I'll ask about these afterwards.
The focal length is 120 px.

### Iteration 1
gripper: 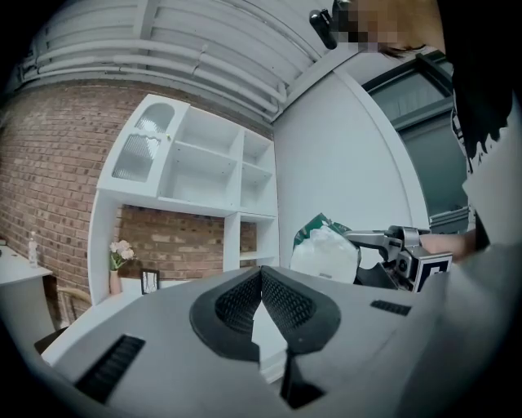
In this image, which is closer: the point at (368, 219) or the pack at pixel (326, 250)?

the pack at pixel (326, 250)

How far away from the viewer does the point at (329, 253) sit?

approximately 135 mm


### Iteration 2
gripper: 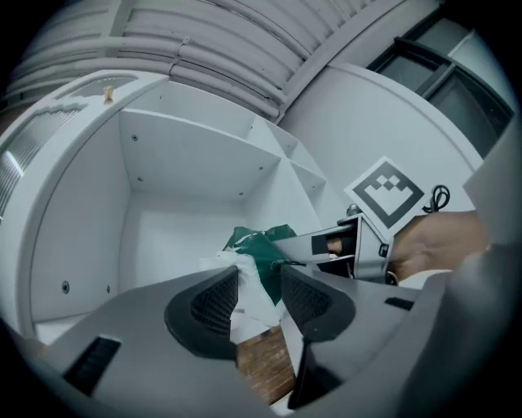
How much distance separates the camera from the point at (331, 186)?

approximately 491 mm


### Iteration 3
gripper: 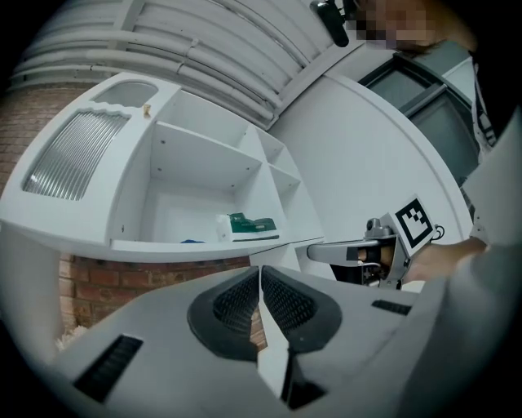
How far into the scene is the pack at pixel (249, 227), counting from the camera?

approximately 307 mm

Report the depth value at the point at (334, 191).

approximately 834 mm

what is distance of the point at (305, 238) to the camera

approximately 432 mm

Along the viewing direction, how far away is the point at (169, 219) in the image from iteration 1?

approximately 707 mm

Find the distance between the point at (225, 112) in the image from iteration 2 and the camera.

approximately 437 mm

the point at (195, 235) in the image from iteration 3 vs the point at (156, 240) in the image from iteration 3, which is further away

the point at (195, 235) in the image from iteration 3

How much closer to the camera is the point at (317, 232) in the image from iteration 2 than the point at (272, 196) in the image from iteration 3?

295 mm

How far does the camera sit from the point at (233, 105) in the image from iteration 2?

approximately 423 mm

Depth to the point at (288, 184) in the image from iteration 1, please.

approximately 1236 mm

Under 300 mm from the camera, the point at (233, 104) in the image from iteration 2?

no

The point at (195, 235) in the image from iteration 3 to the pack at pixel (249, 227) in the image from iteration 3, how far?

approximately 249 mm

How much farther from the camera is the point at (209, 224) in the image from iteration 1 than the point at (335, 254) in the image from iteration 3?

712 mm

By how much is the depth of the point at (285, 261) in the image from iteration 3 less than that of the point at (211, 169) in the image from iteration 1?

456 mm

